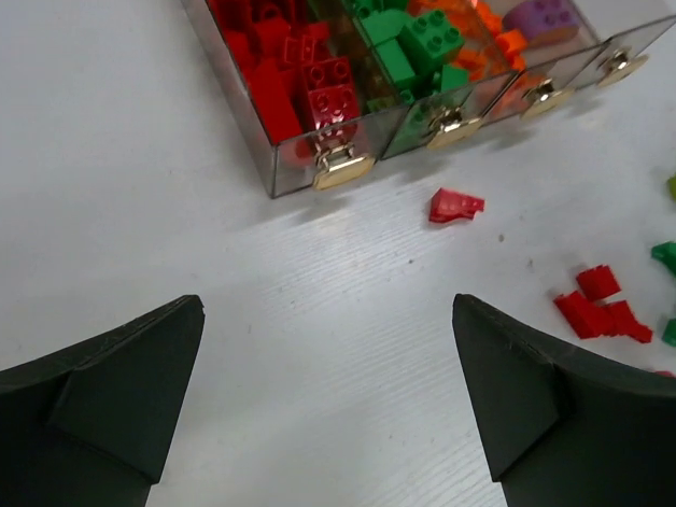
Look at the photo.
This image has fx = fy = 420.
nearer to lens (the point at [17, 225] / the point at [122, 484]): the point at [122, 484]
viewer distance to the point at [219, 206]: 26 cm
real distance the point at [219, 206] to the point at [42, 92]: 13 cm
